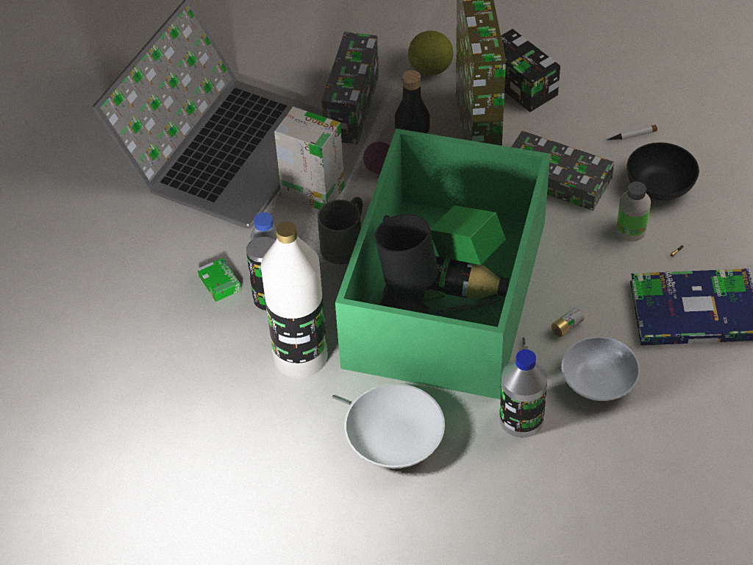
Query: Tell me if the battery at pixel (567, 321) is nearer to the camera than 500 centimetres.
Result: yes
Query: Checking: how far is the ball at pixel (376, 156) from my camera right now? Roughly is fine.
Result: Close to 279 centimetres.
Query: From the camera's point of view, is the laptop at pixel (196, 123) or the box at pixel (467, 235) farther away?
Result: It would be the laptop.
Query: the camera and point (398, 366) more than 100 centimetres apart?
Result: yes
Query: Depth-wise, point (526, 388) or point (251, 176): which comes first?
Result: That's point (526, 388).
